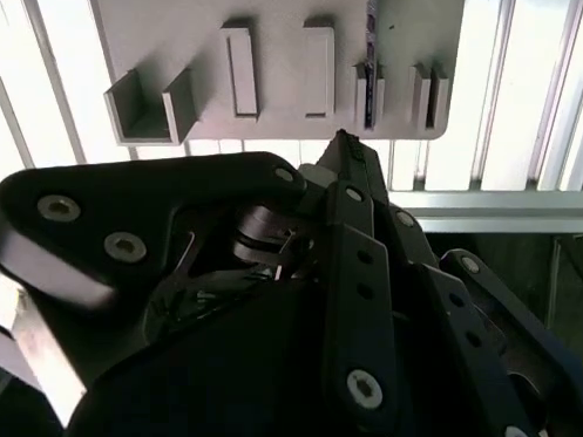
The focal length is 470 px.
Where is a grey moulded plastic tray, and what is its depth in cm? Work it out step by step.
Pixel: (231, 16)
Endpoints: (100, 31), (459, 31)
Apparent size = 459 - 100 = 359 px
Real size ≈ 20.9 cm
Depth = focal length · real size / apparent size = 470 · 20.9 / 359 = 27.4 cm
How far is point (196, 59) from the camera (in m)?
0.28
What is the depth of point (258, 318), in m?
0.08
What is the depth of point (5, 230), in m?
0.07
